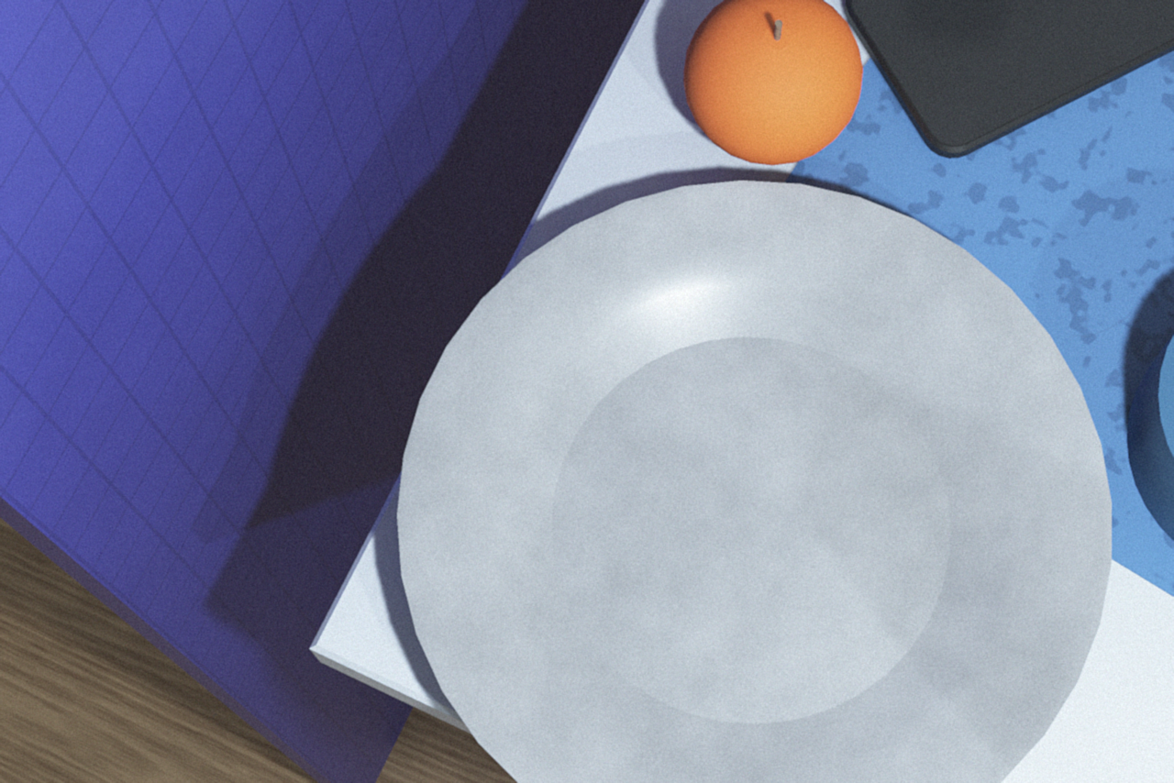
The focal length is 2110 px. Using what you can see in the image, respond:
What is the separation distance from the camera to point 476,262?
3.388 ft

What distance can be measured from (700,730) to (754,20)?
0.237 meters

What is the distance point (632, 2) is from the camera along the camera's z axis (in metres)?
1.116

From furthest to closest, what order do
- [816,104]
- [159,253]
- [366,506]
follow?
[366,506] > [816,104] > [159,253]

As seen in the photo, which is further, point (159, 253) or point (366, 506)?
point (366, 506)

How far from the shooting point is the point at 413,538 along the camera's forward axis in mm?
690

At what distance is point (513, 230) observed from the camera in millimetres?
1078

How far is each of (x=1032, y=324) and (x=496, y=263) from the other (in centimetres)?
41.9

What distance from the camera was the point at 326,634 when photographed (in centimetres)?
70.7

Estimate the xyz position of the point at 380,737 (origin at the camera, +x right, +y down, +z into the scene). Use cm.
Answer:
(-12.9, 21.6, 131.3)

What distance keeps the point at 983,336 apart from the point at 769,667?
133 millimetres

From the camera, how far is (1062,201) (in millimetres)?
744

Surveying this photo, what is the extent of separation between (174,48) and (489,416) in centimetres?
17.8

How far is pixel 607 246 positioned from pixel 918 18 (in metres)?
0.145

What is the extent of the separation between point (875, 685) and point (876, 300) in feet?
0.432

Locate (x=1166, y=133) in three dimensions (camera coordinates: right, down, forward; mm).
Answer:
(206, -92, 751)

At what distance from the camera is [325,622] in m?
0.709

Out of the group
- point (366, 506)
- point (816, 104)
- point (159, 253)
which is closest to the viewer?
point (159, 253)

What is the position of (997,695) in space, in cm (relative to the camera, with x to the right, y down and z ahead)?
(13.1, 9.7, 67.5)

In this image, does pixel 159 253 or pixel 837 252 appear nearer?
pixel 159 253

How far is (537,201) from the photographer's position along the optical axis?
1101 millimetres

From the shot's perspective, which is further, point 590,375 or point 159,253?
point 590,375

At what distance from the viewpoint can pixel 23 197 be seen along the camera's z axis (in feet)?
1.785
